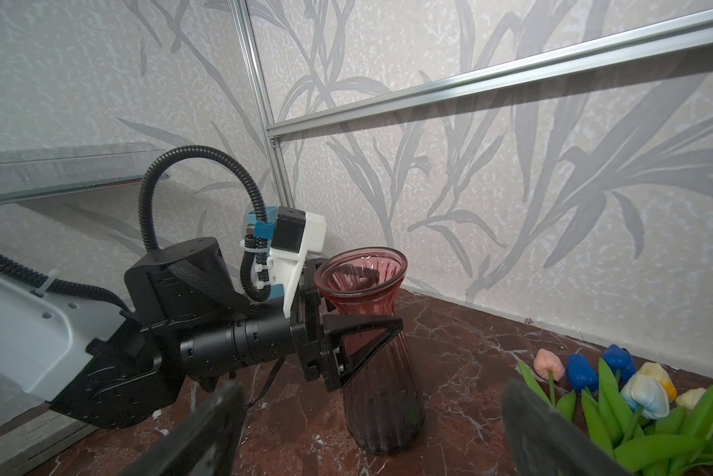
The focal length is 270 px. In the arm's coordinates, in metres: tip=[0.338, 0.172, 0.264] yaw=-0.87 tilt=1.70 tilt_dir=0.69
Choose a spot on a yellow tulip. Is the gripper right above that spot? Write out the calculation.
Yellow tulip: pixel (651, 369)
Going straight down, the gripper lands: below the image
Gap right in the image ≈ 0.322 m
Gap up in the image ≈ 0.186 m
Image right, in the arm's axes = (cos(yaw), sin(yaw)) = (cos(-0.87), sin(-0.87)) = (0.645, -0.764)
Image up, in the arm's axes = (-sin(yaw), cos(yaw)) = (0.764, 0.645)
Move = gap right * image right + gap up * image up = 0.322 * (0.645, -0.764) + 0.186 * (0.764, 0.645) = (0.350, -0.126) m
New position = tip + move = (0.338, 0.172) + (0.350, -0.126) = (0.688, 0.046) m
Length of the move = sqrt(0.350^2 + (-0.126)^2) = 0.372 m
Lined up (within 0.02 m)? 0.372 >= 0.02, so no
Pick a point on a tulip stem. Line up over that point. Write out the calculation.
Tulip stem: pixel (637, 413)
Going straight down, the gripper lands: below the image
Gap right in the image ≈ 0.267 m
Gap up in the image ≈ 0.143 m
Image right, in the arm's axes = (cos(yaw), sin(yaw)) = (cos(-0.87), sin(-0.87)) = (0.645, -0.764)
Image up, in the arm's axes = (-sin(yaw), cos(yaw)) = (0.764, 0.645)
Move = gap right * image right + gap up * image up = 0.267 * (0.645, -0.764) + 0.143 * (0.764, 0.645) = (0.281, -0.112) m
New position = tip + move = (0.338, 0.172) + (0.281, -0.112) = (0.619, 0.060) m
Length of the move = sqrt(0.281^2 + (-0.112)^2) = 0.302 m
Lined up already (within 0.02 m)? 0.302 >= 0.02, so no
